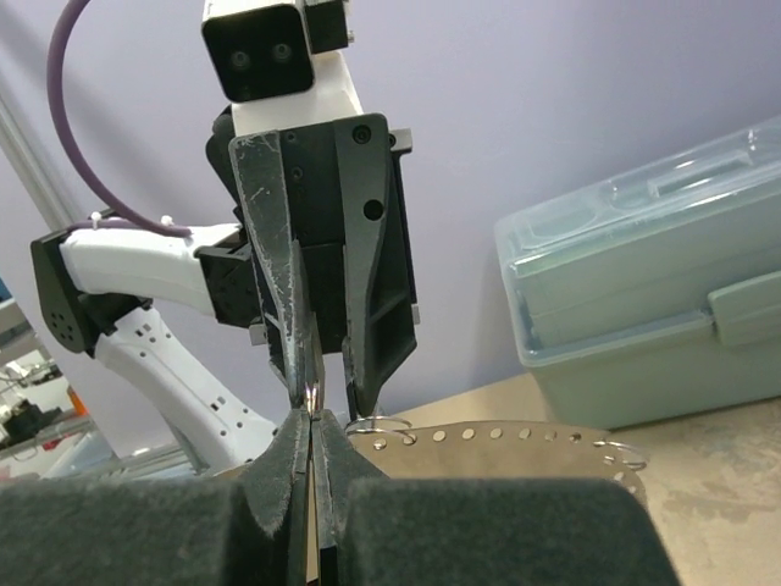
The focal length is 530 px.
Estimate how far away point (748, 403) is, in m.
0.507
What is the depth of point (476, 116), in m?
0.656
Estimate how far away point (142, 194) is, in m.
0.775
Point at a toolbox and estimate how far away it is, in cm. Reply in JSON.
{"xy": [663, 265], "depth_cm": 47.5}
